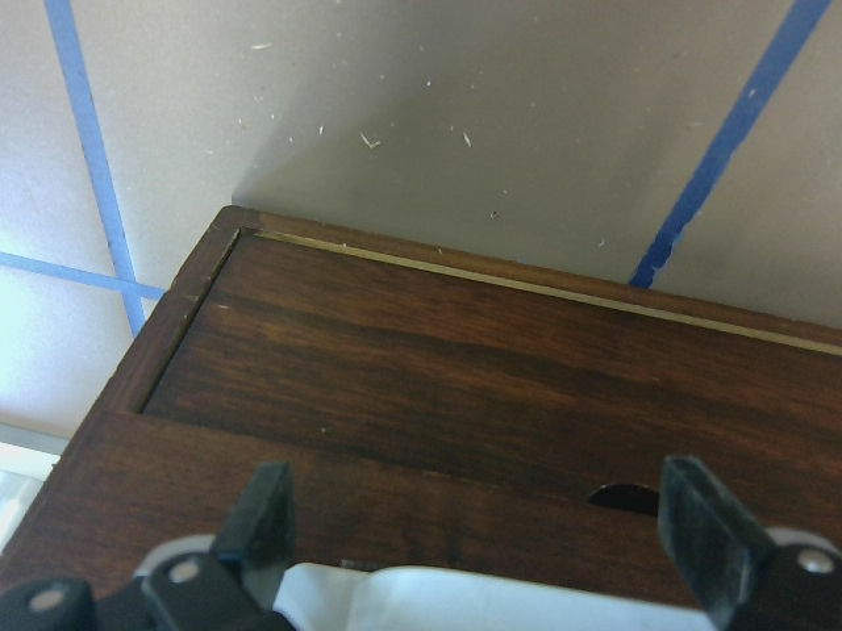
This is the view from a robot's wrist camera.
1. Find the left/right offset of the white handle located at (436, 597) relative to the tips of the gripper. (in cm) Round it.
left by 1 cm
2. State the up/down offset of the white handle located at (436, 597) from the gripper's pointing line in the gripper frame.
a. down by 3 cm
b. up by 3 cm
a
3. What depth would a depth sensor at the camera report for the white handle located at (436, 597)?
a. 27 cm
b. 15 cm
b
